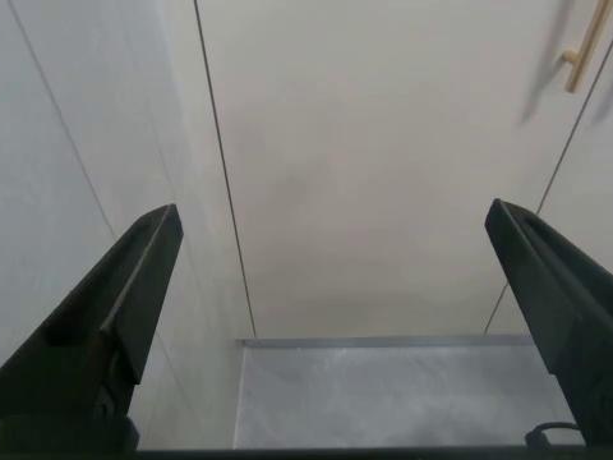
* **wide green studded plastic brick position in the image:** not in this picture
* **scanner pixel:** not in the image
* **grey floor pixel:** (383, 396)
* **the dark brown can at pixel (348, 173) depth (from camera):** not in view
